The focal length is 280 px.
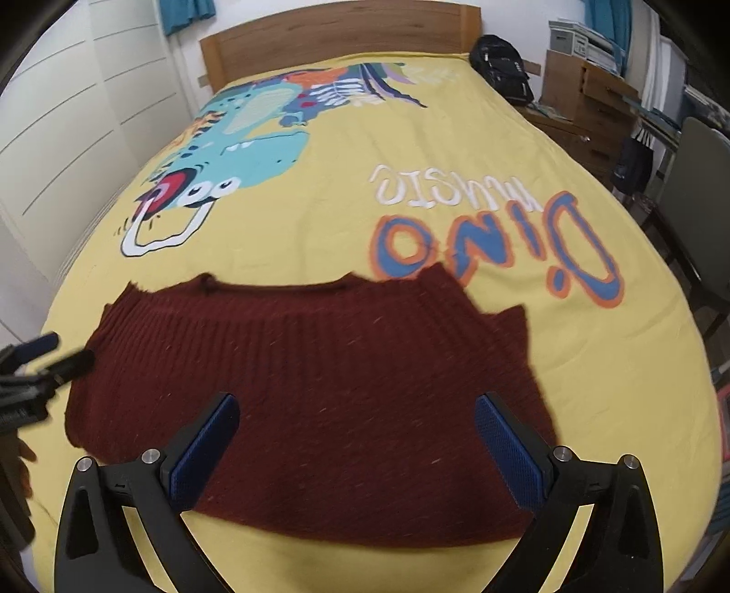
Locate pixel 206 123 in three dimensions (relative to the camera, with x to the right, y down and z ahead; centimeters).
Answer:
(-60.8, -74.6, 80.7)

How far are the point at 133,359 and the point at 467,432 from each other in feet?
1.096

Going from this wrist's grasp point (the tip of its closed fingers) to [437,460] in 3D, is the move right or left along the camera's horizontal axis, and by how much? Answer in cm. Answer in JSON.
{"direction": "right", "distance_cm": 5.4}

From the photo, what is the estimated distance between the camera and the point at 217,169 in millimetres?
520

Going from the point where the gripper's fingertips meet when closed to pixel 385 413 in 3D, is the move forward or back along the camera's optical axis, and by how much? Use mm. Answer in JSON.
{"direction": "forward", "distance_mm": 71}

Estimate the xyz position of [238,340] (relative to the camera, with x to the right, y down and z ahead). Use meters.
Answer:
(-0.114, 0.026, 0.247)

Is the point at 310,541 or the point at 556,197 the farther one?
the point at 556,197

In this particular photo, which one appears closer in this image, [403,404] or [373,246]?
[403,404]

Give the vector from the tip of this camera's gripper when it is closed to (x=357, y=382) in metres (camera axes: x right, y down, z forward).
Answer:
(-0.004, 0.018, 0.086)

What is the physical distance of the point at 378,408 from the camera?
0.664 ft

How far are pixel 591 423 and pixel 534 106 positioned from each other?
1.666 m

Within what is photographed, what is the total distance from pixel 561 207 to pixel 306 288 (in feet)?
1.369

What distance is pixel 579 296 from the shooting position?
0.247 metres

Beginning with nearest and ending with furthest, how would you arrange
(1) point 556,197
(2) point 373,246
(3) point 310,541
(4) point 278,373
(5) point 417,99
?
(3) point 310,541
(4) point 278,373
(2) point 373,246
(1) point 556,197
(5) point 417,99

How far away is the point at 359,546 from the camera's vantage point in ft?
0.504

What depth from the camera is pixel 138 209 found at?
0.497 metres

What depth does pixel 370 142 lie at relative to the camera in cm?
50.1

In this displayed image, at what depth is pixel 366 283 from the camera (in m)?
0.263

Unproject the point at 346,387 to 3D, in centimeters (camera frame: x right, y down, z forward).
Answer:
(-1.1, 5.8, 21.3)

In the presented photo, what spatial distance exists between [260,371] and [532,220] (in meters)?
0.391

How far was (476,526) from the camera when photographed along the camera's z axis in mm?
143

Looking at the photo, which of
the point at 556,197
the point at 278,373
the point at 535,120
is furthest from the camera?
the point at 535,120

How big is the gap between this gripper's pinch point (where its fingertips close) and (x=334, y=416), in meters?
0.085

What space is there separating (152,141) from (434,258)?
1.668 metres

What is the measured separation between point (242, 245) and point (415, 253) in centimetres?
22.2

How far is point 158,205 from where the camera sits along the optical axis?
1.569 ft

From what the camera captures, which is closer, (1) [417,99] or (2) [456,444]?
(2) [456,444]
